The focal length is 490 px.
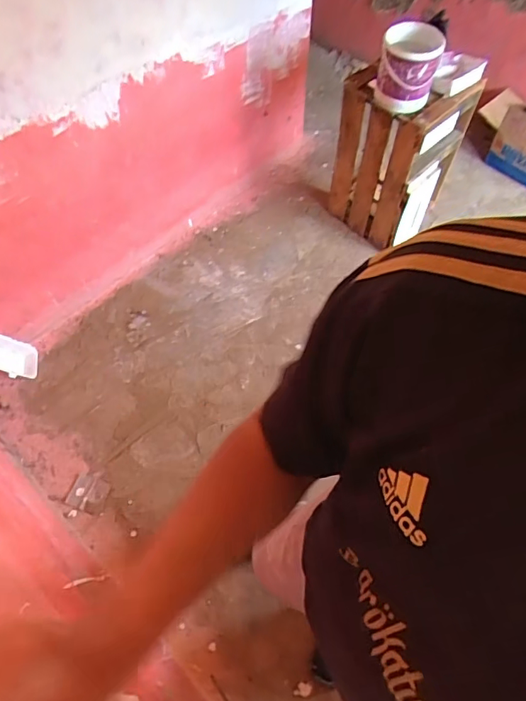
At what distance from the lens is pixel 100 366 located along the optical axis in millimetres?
1694

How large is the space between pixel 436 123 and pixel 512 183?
3.116ft

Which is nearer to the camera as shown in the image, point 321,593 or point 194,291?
point 321,593

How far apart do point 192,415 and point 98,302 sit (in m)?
0.60

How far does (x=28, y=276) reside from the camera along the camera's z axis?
159.0 cm

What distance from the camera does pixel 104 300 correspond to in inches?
71.41

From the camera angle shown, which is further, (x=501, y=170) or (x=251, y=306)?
(x=501, y=170)

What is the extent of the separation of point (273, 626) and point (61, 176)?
55.50 inches

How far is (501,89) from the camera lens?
2.21 metres

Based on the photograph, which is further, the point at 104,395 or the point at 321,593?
the point at 104,395

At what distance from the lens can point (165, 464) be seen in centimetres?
152.3

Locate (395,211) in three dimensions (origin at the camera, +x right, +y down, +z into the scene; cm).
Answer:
(50.3, -52.7, 186.4)

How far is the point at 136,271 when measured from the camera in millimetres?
1918

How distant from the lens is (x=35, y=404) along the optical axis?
5.318 feet

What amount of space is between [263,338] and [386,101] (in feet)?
2.90

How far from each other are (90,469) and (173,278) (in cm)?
74.2

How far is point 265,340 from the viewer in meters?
1.77

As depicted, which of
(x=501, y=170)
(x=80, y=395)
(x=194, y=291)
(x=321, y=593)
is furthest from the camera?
(x=501, y=170)

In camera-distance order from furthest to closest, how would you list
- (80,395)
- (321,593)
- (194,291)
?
1. (194,291)
2. (80,395)
3. (321,593)

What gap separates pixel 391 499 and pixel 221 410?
135.6 cm

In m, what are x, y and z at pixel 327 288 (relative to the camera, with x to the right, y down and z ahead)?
(0.246, -0.237, 1.874)

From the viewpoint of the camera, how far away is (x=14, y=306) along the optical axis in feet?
5.27

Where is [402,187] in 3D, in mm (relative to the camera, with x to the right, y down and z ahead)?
(500, -581, 1751)
